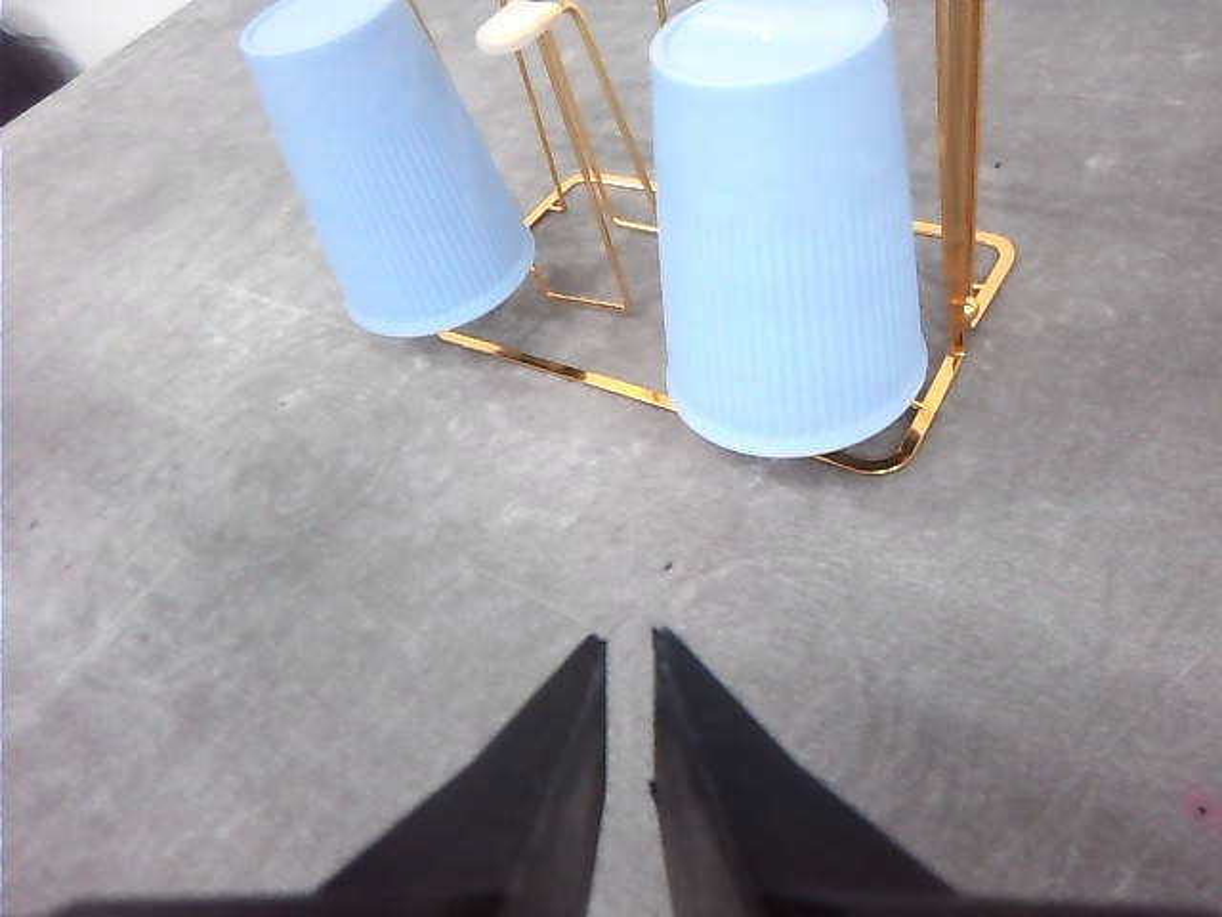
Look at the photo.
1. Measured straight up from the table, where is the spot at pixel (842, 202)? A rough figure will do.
The spot at pixel (842, 202) is 11 cm above the table.
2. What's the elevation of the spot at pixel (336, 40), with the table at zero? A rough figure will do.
Measured up from the table, the spot at pixel (336, 40) is at 15 cm.
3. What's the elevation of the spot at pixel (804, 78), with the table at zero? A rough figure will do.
Relative to the table, the height of the spot at pixel (804, 78) is 14 cm.
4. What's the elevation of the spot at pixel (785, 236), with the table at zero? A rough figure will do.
Measured up from the table, the spot at pixel (785, 236) is at 11 cm.
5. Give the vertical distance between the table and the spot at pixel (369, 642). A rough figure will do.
Measured up from the table, the spot at pixel (369, 642) is at 0 cm.
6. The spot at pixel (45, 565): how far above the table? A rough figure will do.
Relative to the table, the height of the spot at pixel (45, 565) is 0 cm.
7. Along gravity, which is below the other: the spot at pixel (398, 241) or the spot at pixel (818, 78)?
Of the spot at pixel (398, 241) and the spot at pixel (818, 78), the spot at pixel (398, 241) is lower.
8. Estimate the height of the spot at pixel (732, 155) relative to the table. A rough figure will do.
Relative to the table, the height of the spot at pixel (732, 155) is 13 cm.
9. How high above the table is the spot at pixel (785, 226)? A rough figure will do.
Measured up from the table, the spot at pixel (785, 226) is at 11 cm.
